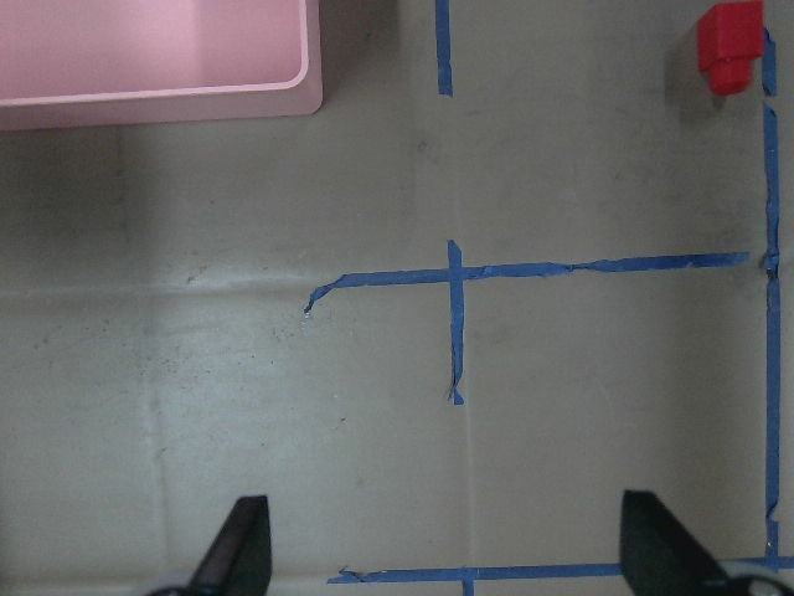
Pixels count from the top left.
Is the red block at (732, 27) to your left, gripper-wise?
no
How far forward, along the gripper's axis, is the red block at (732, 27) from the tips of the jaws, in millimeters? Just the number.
258
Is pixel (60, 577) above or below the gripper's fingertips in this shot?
below
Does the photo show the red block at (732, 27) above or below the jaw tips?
above
